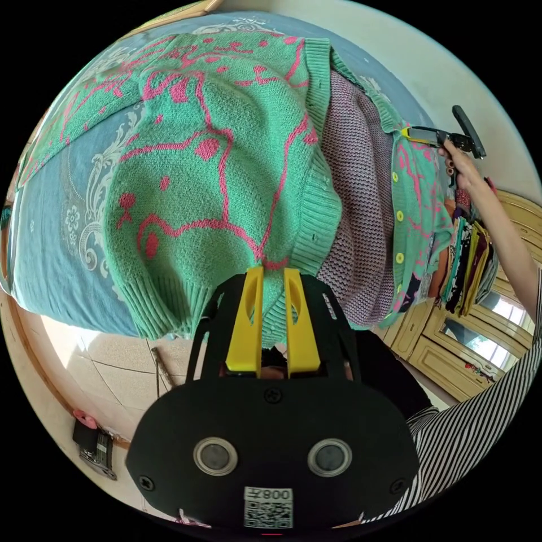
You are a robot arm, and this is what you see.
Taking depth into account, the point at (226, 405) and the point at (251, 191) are sixteen centimetres apart.
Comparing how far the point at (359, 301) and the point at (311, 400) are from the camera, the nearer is the point at (311, 400).
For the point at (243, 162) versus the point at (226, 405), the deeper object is the point at (243, 162).
